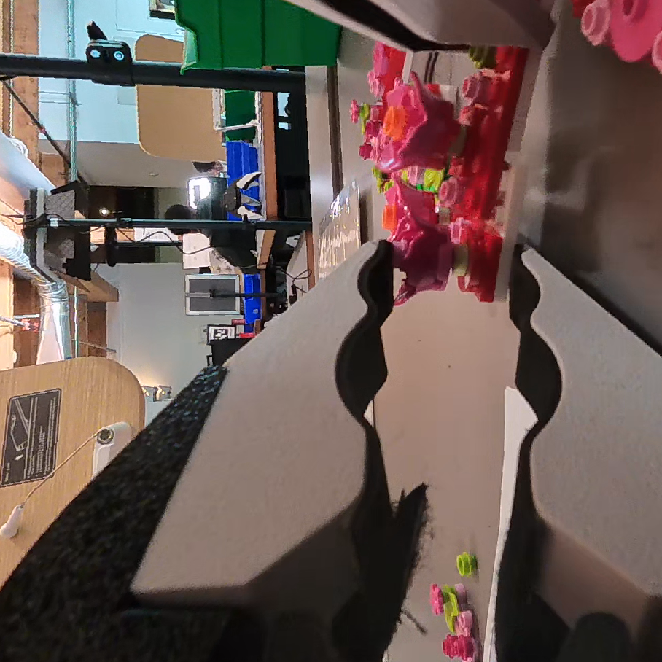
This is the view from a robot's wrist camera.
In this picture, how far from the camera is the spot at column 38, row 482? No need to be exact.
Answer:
about 49 centimeters
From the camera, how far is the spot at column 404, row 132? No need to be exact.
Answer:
about 12 centimeters
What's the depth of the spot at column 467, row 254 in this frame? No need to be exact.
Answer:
about 13 centimeters
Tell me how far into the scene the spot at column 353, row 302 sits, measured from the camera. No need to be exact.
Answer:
about 11 centimeters
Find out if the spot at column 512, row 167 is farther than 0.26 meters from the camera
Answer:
no
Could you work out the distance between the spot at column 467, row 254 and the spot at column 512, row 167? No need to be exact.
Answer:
about 2 centimeters
